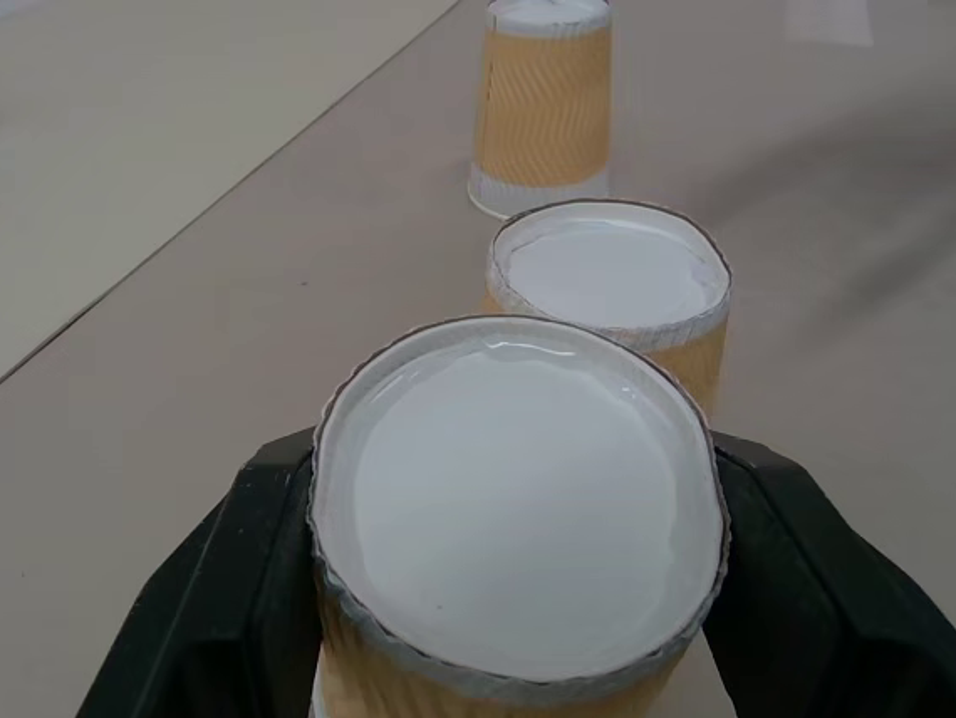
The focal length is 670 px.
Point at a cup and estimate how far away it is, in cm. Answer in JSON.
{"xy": [520, 520], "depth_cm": 7.9}
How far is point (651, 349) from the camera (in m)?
0.134
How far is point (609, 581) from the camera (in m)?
0.073
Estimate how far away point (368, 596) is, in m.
0.069
